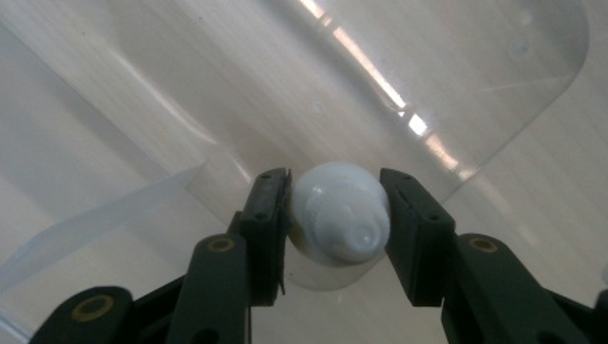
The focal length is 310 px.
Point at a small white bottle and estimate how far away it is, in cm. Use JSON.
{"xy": [339, 199], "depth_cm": 7.9}
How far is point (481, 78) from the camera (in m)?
0.139
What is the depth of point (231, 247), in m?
0.069
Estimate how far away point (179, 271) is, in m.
0.158
